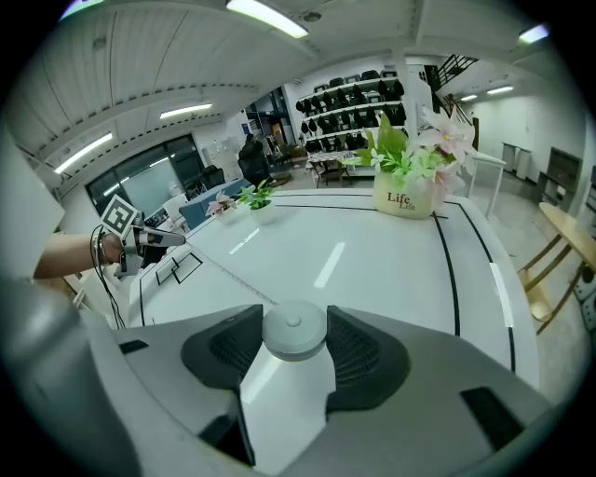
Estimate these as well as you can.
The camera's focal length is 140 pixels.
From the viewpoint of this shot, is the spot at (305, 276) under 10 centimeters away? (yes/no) No.
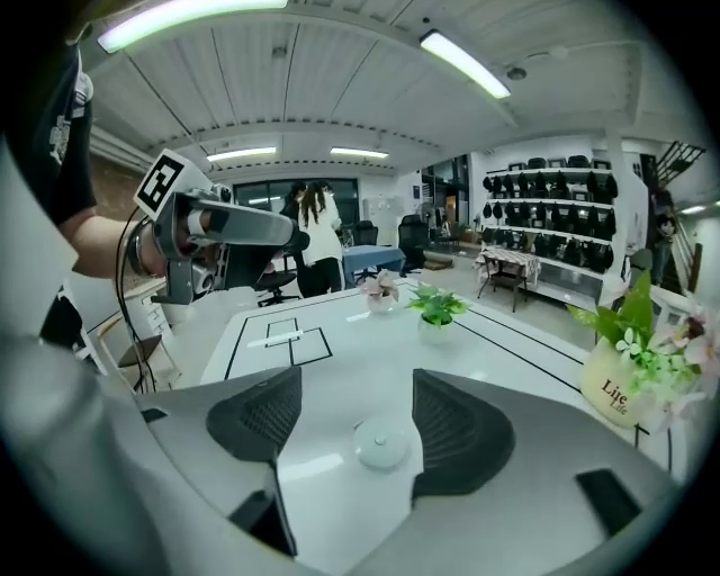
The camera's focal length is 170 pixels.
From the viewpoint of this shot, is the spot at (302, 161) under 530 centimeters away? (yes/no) Yes.
